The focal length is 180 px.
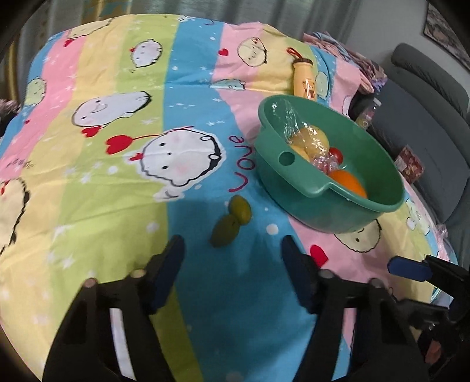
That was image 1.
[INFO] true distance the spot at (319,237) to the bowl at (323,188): 0.08 metres
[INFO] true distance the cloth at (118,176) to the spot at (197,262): 0.12 metres
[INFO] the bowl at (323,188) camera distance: 0.11 metres
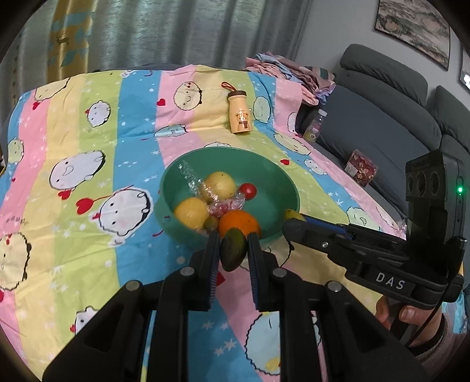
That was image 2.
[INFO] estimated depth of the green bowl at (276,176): 0.31 metres
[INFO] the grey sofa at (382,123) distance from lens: 0.57 metres
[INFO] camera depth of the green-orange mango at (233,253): 0.11 metres
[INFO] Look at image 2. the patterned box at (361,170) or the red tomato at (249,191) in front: The red tomato
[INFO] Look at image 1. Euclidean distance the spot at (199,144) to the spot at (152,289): 0.19 metres
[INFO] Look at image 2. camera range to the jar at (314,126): 0.71 metres
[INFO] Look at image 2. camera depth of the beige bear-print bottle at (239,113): 0.52 metres
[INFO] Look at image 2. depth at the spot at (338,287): 0.06 metres
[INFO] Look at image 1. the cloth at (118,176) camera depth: 0.16 metres
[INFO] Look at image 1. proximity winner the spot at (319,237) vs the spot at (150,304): The spot at (150,304)
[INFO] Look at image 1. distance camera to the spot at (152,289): 0.06 metres
